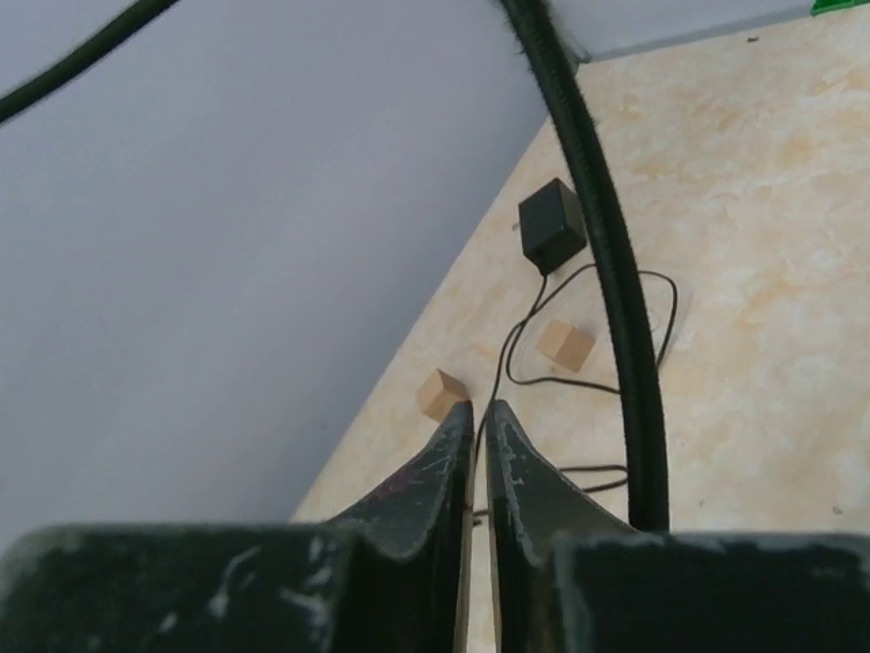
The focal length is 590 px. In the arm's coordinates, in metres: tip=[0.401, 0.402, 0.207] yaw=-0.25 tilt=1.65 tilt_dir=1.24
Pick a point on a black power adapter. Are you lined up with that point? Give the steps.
Black power adapter: pixel (551, 223)
Where the gripper would land if lowered vertically: (795, 616)
Gap right in the picture: about -0.065 m
Gap up in the picture: about 0.311 m
Picture right, in the arm's axes = (cos(yaw), sin(yaw)) = (cos(-0.25), sin(-0.25)) = (0.969, -0.247)
Picture up, in the arm's axes = (-sin(yaw), cos(yaw)) = (0.247, 0.969)
Move = gap right * picture right + gap up * picture up = -0.065 * (0.969, -0.247) + 0.311 * (0.247, 0.969) = (0.014, 0.317) m
Target = tip + move = (0.401, 0.402) + (0.014, 0.317) = (0.415, 0.719) m
Distance to move = sqrt(0.014^2 + 0.317^2) = 0.317 m
Lined up (within 0.02 m)? 0.317 >= 0.02, so no
